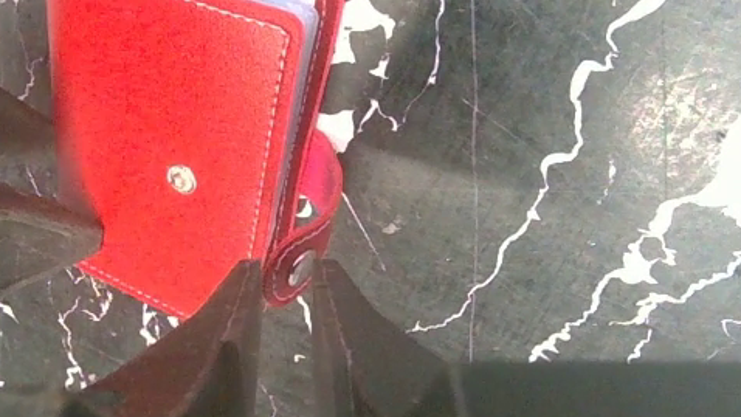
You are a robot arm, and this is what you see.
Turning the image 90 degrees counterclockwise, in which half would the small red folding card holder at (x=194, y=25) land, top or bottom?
Bottom
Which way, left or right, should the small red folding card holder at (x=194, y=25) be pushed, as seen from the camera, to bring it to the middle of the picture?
Right
